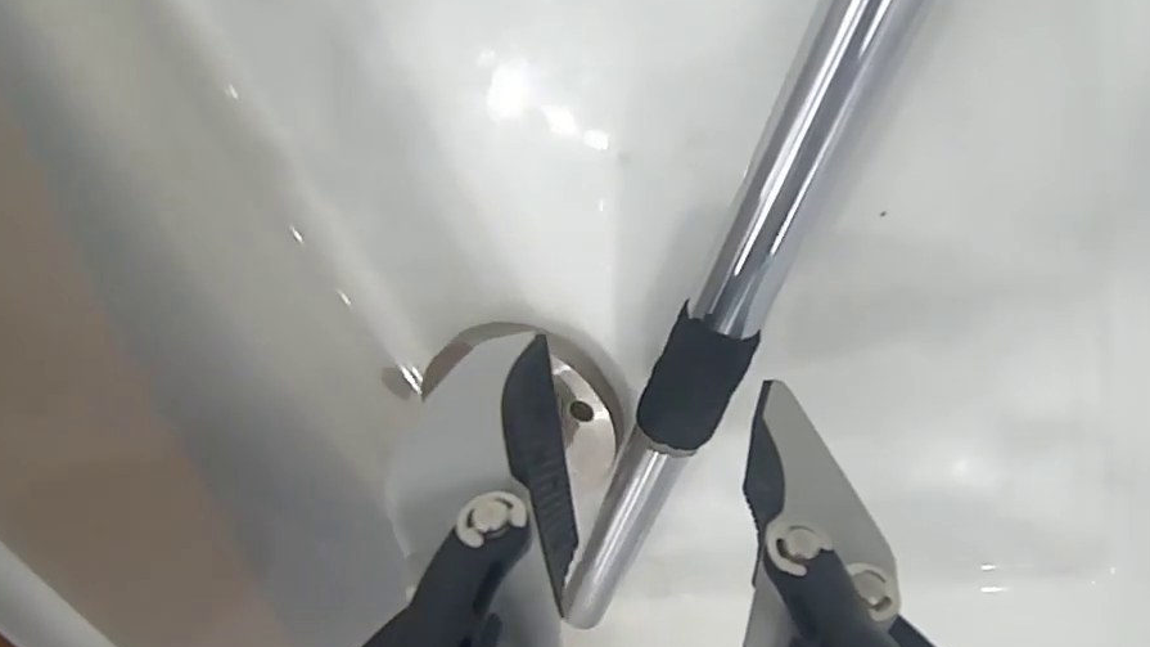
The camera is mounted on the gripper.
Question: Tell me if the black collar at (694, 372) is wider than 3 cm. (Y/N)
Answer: N

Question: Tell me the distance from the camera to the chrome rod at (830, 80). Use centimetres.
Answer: approx. 10.4 cm

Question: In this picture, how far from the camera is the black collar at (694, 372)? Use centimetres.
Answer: approx. 13.3 cm

